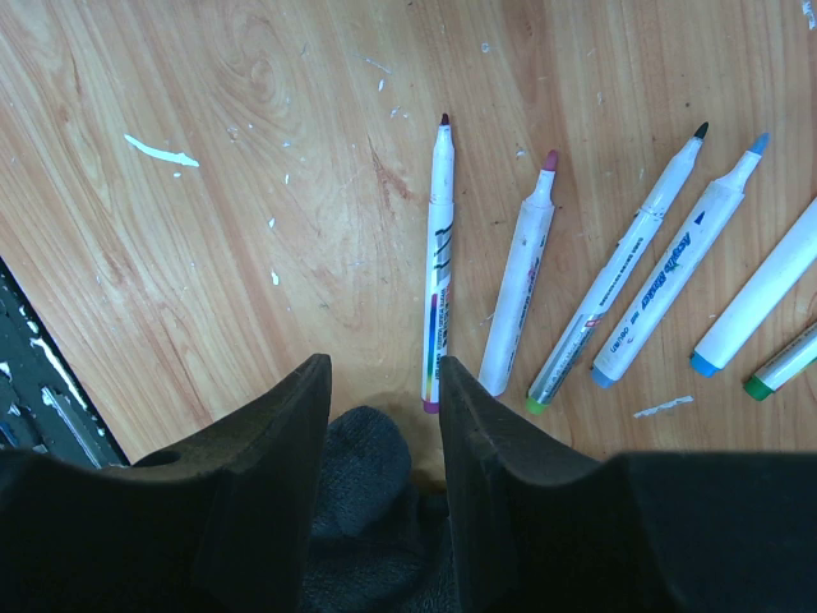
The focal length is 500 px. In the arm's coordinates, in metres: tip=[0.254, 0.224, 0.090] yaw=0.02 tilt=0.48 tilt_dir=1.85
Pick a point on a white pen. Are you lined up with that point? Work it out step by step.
White pen: pixel (721, 197)
Where the gripper would land: (412, 279)
Gap right in the picture ≈ 0.114 m
Gap up in the picture ≈ 0.042 m
Picture right, in the arm's axes = (cos(yaw), sin(yaw)) = (cos(0.02), sin(0.02)) = (1.000, 0.020)
Picture up, in the arm's axes = (-sin(yaw), cos(yaw)) = (-0.020, 1.000)
Move = gap right · picture right + gap up · picture up = 0.114 · (1.000, 0.020) + 0.042 · (-0.020, 1.000) = (0.113, 0.044) m
Goal = tip + move = (0.254, 0.224) + (0.113, 0.044) = (0.367, 0.268) m
Length of the move = √(0.113² + 0.044²) = 0.121 m
Lined up (within 0.02 m)? 0.121 ≥ 0.02, so no
